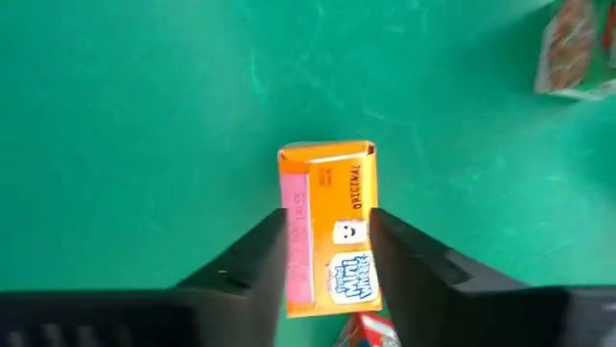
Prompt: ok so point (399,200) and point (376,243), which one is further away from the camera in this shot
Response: point (399,200)

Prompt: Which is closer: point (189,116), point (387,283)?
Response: point (387,283)

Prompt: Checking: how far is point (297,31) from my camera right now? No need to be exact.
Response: 24cm

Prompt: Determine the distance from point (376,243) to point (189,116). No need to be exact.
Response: 20cm

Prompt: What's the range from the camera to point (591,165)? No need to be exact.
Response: 25cm

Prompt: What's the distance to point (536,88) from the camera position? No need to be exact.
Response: 25cm

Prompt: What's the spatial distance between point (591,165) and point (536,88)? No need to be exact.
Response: 8cm

